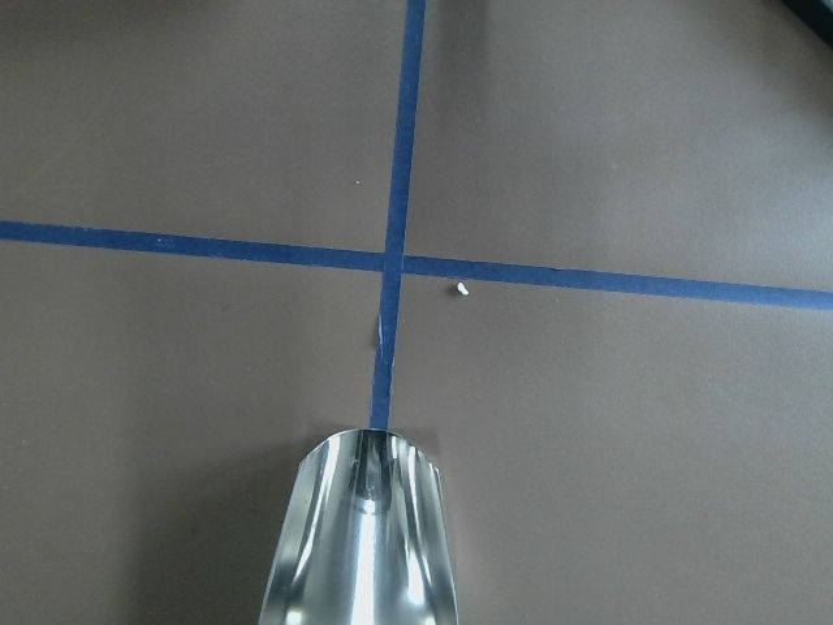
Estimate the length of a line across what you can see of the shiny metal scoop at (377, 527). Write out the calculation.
Real size ~ 8.2 cm
Endpoints: (283, 527), (444, 527)
Size in the image = 444 - 283 = 161 px
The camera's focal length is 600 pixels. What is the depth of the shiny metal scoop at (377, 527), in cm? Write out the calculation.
Depth = focal length * real size / size in the image = 600 * 8.2 / 161 = 30.6 cm
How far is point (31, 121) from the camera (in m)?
0.31
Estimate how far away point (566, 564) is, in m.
0.33
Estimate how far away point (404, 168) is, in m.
0.32
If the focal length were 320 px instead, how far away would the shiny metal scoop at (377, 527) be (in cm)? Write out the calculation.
Depth = focal length * real size / size in the image = 320 * 8.2 / 161 = 16.3 cm
